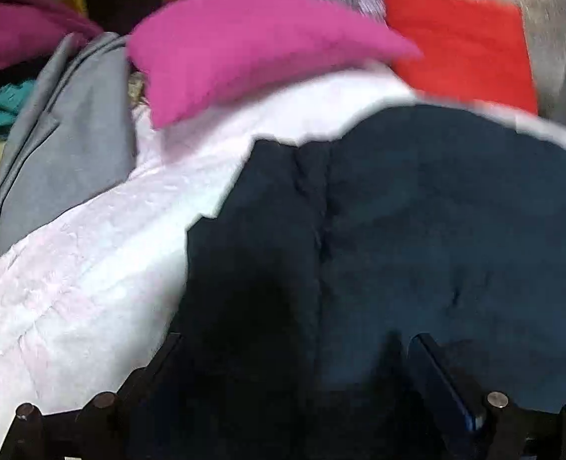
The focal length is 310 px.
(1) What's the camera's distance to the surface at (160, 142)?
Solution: Approximately 45.0 cm.
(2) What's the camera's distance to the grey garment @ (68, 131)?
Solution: Approximately 37.7 cm.
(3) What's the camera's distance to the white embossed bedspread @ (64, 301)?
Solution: Approximately 23.1 cm.
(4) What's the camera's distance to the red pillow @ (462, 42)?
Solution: Approximately 55.3 cm.
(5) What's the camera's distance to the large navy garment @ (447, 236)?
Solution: Approximately 15.4 cm.
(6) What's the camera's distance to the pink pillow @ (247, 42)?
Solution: Approximately 32.9 cm.
